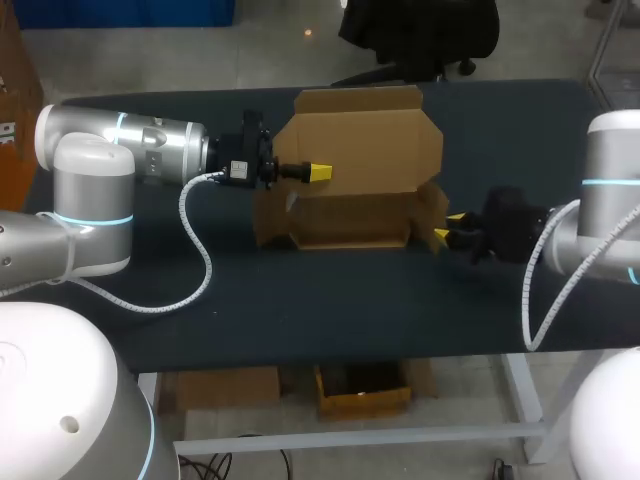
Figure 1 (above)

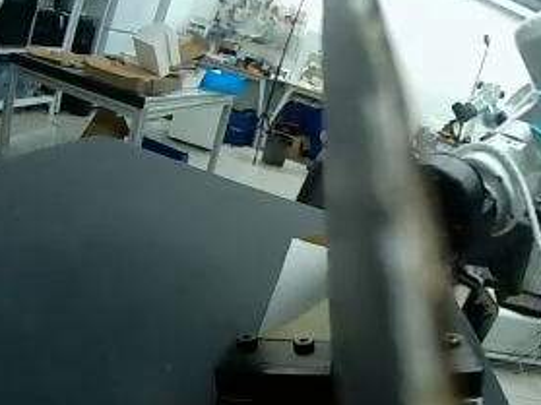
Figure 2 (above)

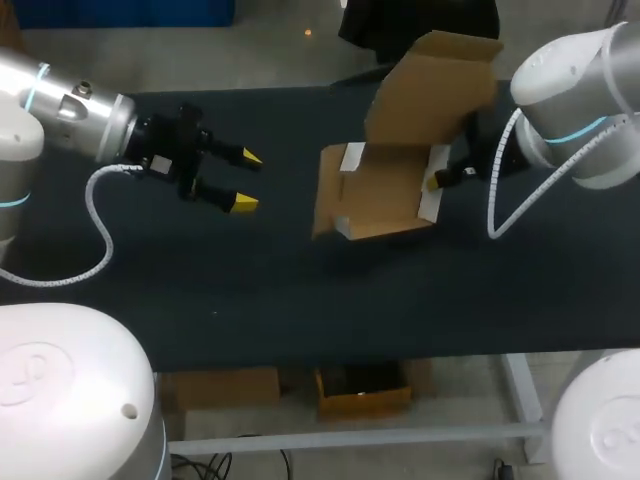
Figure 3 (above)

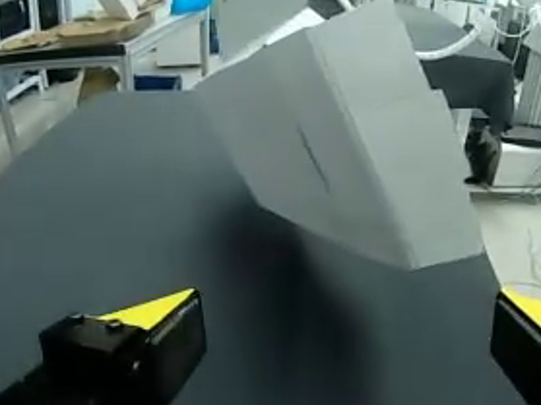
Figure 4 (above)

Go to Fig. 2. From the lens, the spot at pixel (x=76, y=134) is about 2.9 m away.
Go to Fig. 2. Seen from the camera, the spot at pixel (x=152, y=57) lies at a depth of 1.5 m.
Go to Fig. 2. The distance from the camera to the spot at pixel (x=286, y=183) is 3.4 m.
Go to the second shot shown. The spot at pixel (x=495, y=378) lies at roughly 0.4 m from the camera.
